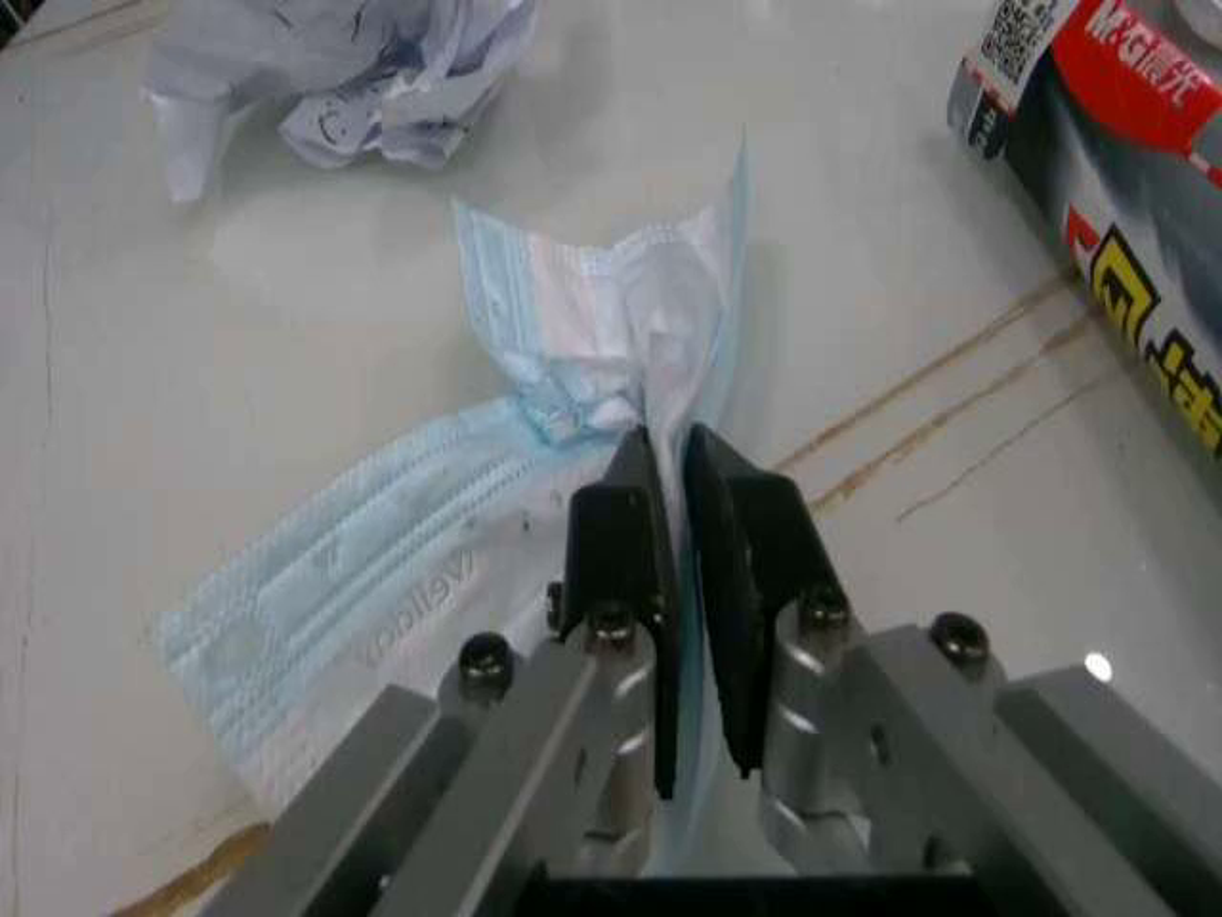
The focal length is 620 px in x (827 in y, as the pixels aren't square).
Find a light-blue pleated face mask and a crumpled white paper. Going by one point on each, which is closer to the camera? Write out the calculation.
Light-blue pleated face mask: pixel (487, 516), depth ~ 13.7 cm
Crumpled white paper: pixel (346, 79), depth ~ 21.6 cm
Compare the depths: 13.7 < 21.6
Closer: light-blue pleated face mask
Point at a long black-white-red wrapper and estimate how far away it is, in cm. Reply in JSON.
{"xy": [1108, 170], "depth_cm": 12.6}
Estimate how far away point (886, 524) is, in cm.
12.0
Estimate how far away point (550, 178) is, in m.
0.19
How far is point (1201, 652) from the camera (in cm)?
10.0
